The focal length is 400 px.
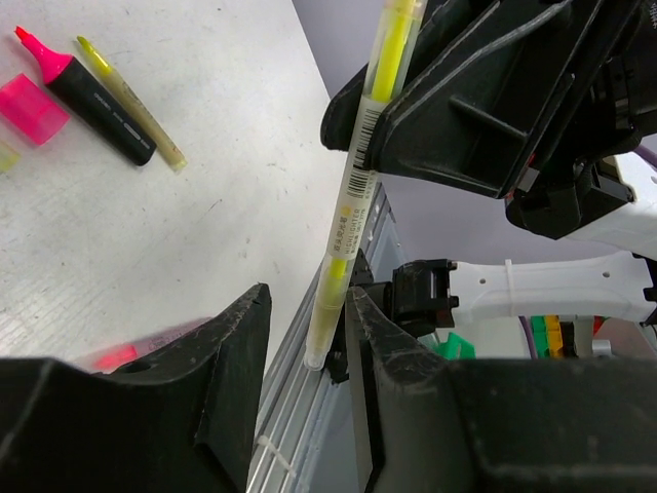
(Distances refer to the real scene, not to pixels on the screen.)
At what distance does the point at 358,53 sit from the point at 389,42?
0.57 meters

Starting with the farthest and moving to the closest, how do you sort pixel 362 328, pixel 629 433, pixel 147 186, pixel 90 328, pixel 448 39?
pixel 147 186, pixel 90 328, pixel 448 39, pixel 362 328, pixel 629 433

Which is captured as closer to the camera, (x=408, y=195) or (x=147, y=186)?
(x=147, y=186)

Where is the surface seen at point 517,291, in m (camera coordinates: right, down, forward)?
(0.217, 0.045, 0.442)

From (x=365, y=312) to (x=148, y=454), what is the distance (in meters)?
0.07

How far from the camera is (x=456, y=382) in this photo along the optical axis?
0.04 metres

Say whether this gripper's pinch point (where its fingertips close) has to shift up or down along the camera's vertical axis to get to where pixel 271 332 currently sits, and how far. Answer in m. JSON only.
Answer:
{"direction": "down", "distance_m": 0.065}

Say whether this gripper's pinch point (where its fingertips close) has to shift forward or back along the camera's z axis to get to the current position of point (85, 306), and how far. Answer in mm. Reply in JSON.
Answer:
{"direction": "forward", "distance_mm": 92}

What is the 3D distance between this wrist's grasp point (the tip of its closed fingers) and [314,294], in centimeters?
34.4

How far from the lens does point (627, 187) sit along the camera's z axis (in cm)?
27.4

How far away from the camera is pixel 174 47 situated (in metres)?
0.34

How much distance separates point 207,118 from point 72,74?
0.446ft

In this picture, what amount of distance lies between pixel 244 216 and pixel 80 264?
172 mm

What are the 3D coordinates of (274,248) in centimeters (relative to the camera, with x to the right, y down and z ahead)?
(-4.9, -0.2, 43.1)

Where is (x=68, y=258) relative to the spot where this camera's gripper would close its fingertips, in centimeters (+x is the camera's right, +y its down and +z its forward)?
(-14.4, -1.2, 8.7)

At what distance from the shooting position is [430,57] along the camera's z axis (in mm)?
126

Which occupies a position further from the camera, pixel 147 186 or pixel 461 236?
pixel 461 236

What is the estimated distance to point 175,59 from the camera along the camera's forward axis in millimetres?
338

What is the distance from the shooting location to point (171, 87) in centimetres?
33.1

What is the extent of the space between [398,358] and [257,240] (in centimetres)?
33.5

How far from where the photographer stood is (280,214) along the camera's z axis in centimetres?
45.1

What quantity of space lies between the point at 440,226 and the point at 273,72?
453mm

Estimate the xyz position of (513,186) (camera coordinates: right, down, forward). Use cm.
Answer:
(7.4, -2.5, 15.4)

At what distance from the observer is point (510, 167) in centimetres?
14.7

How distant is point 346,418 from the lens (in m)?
0.52

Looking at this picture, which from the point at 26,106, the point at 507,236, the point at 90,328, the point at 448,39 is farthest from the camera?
the point at 507,236
